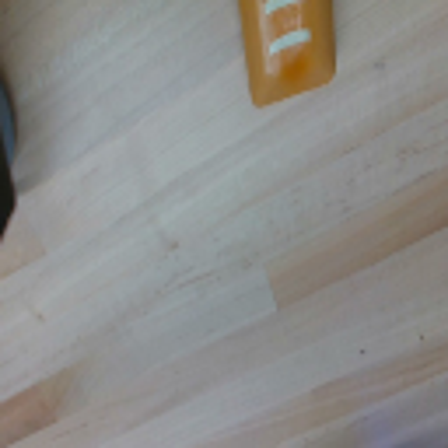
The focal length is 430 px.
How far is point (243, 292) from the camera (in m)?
0.307
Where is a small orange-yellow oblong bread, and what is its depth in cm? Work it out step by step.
Location: (288, 43)
Edges: (248, 53), (335, 44)
Apparent size = sqrt((335 - 248)^2 + (53 - 44)^2) = 87 px
True size ≈ 4.7 cm
Distance from the camera = focal length * true size / apparent size = 430 * 4.7 / 87 = 23.2 cm
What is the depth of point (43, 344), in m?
0.322
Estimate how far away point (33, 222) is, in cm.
28.3
